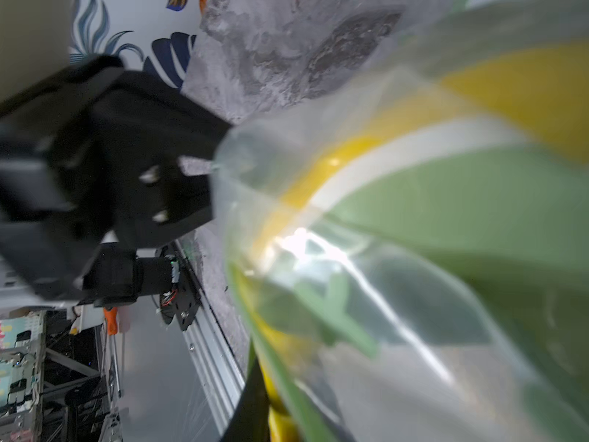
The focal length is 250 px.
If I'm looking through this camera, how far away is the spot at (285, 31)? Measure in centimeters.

30.9

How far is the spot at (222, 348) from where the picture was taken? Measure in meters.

0.351

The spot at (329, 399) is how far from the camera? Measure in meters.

0.071

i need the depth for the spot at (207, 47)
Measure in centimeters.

45.5

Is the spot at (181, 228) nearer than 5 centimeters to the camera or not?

no

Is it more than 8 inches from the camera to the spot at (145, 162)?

no

